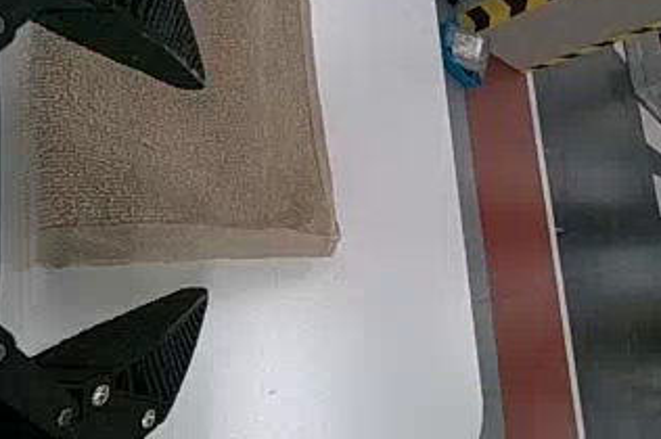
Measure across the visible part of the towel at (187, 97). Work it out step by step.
Physical span ≈ 15.9 cm
Edges: (12, 106), (315, 92)
Span in the image = √((315 − 12)² + (106 − 92)²) = 303 px
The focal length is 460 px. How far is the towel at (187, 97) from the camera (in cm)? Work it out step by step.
Depth = focal length × physical span ÷ span in the image = 460 × 15.9 ÷ 303 = 24.1 cm
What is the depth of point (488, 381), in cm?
191.9
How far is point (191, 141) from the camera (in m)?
0.23
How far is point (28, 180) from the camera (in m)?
0.18
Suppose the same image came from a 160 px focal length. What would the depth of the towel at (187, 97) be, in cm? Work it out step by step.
Depth = focal length × physical span ÷ span in the image = 160 × 15.9 ÷ 303 = 8.4 cm
